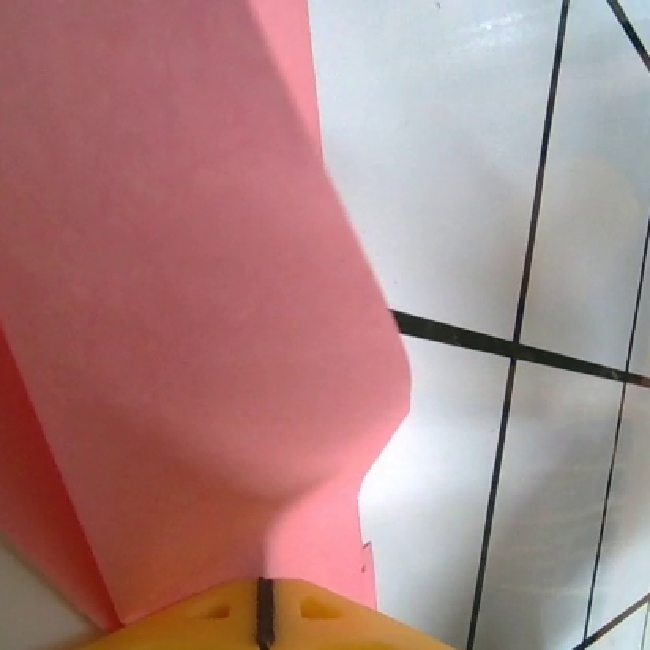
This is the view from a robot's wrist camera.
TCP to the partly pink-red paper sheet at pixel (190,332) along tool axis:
6 mm
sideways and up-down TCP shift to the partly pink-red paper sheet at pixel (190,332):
10 mm to the left, 42 mm up
